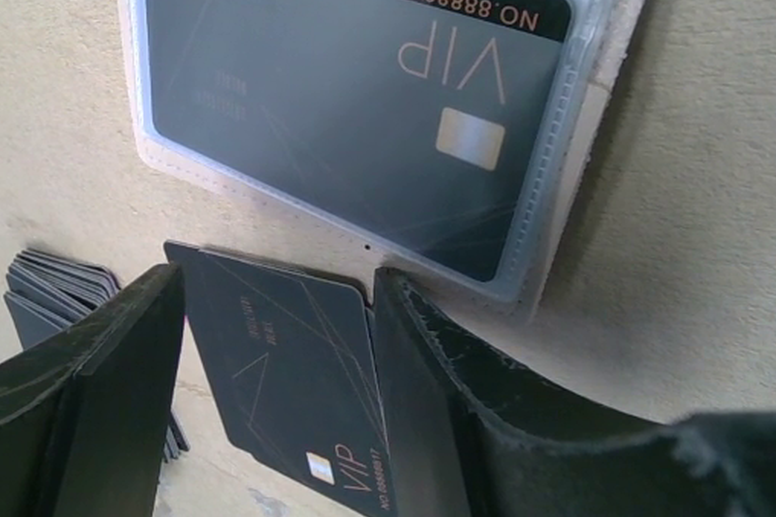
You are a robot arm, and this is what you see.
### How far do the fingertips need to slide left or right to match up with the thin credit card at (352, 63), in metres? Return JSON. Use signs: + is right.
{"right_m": 0.015}

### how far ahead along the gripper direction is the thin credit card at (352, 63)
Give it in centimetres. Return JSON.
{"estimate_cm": 1.1}

